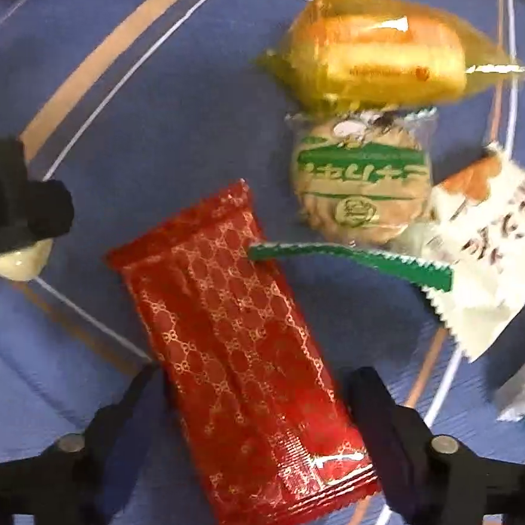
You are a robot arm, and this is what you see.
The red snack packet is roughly 2.0 inches across.
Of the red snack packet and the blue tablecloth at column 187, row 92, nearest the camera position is the red snack packet.
